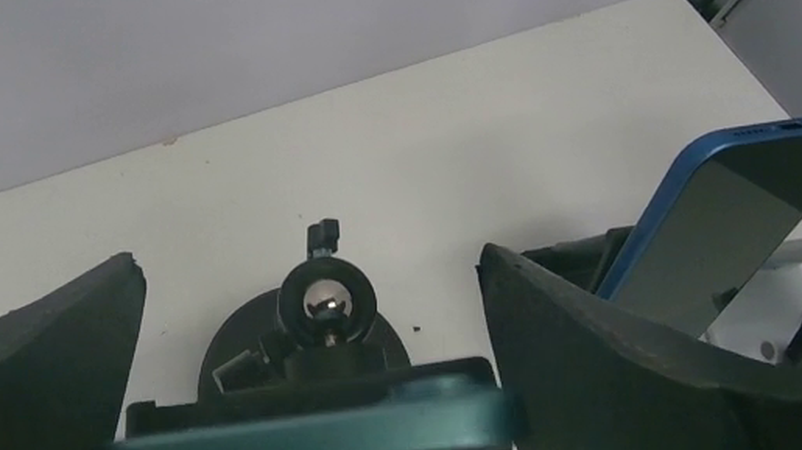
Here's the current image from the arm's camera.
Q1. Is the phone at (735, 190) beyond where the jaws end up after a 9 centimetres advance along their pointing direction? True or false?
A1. False

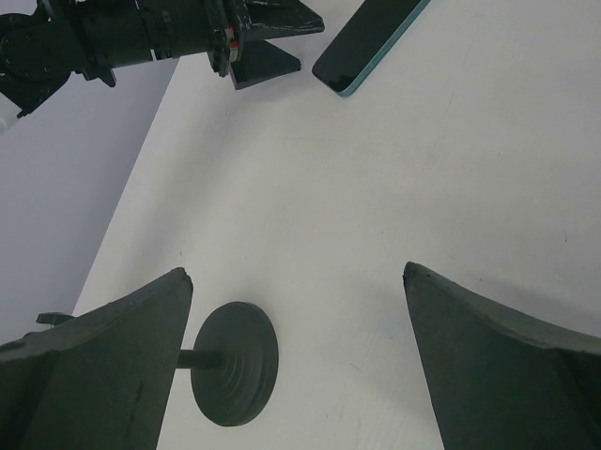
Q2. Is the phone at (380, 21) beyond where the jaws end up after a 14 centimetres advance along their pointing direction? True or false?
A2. True

